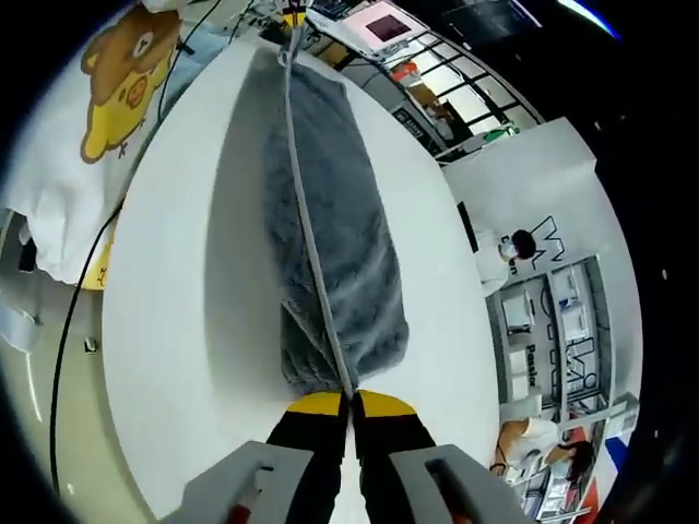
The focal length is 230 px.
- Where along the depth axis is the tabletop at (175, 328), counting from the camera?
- Roughly 136 mm
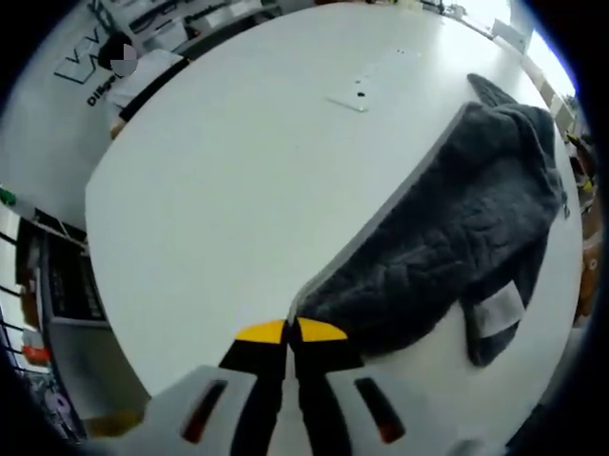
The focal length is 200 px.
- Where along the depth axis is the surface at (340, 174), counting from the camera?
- Roughly 182 mm
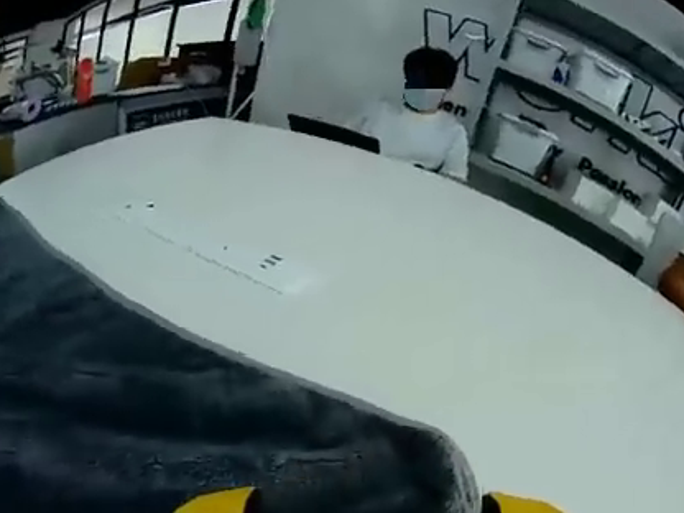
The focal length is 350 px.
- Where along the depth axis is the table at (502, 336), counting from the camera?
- Roughly 296 mm
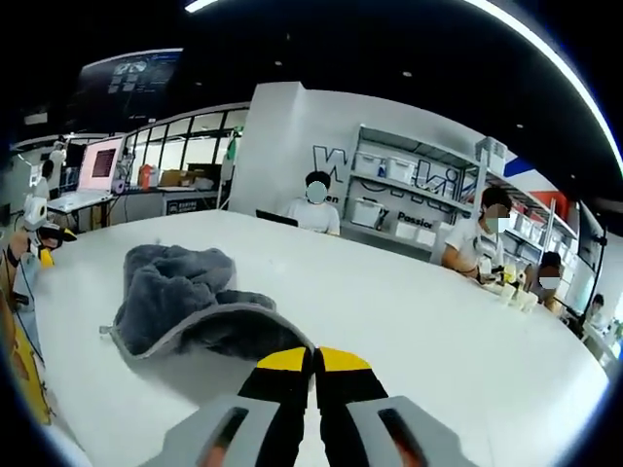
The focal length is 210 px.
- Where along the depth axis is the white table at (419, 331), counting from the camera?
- Roughly 371 mm
